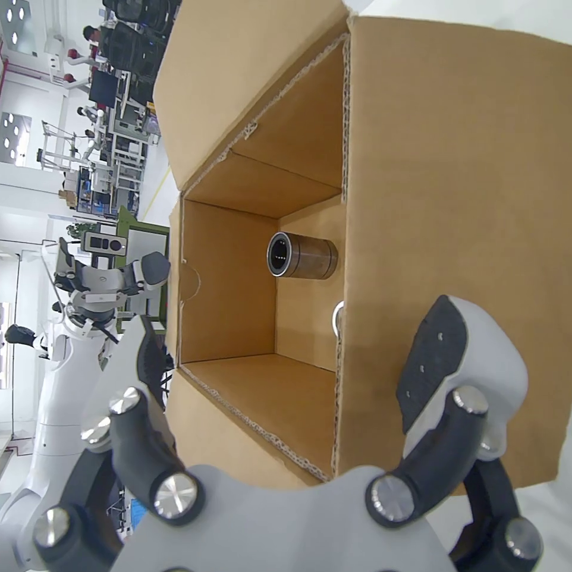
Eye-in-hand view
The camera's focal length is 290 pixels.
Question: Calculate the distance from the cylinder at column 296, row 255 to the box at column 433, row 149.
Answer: 0.199 m.

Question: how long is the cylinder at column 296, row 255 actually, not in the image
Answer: 0.085 m.

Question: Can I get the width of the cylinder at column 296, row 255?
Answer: 0.048 m.

